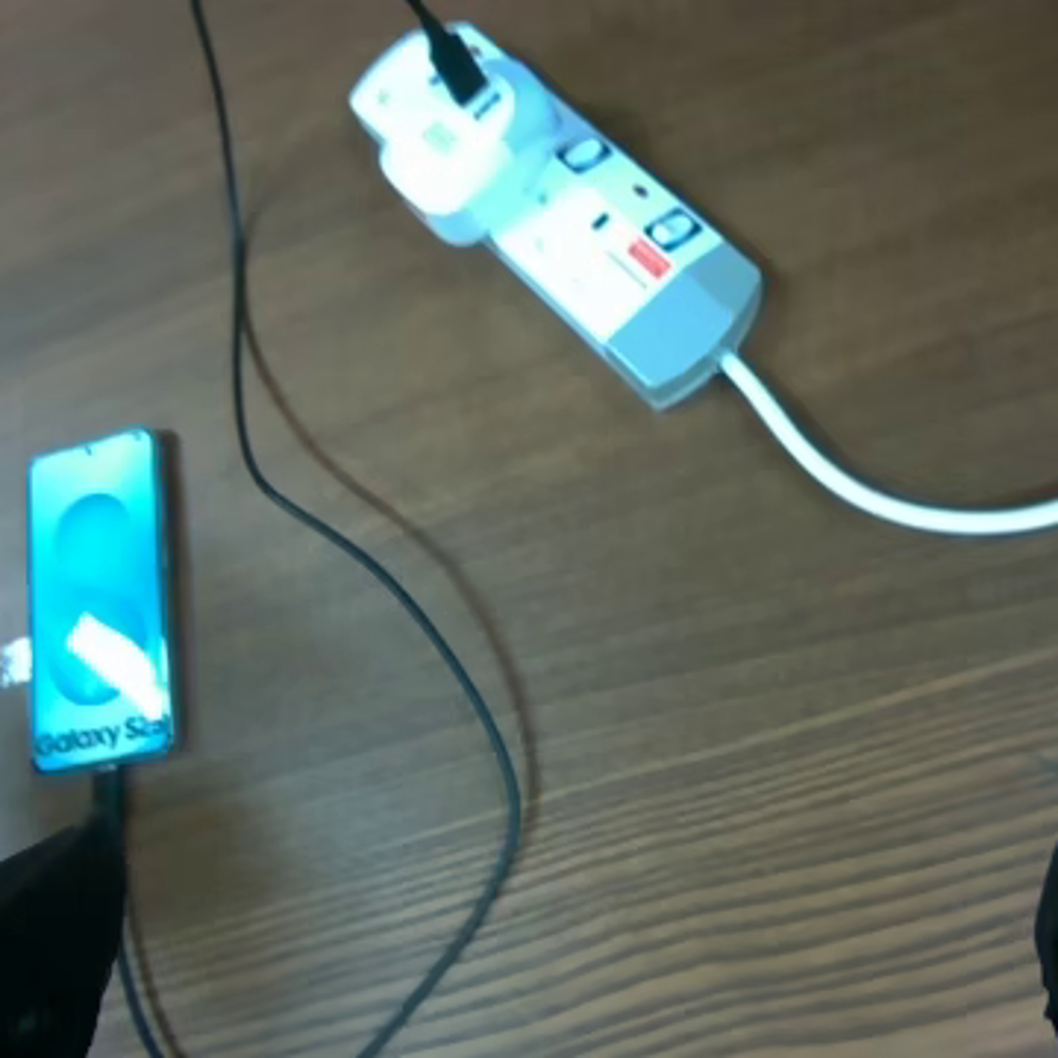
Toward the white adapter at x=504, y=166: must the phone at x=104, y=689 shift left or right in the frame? Right.
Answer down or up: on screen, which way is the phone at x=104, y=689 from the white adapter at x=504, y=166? Down.
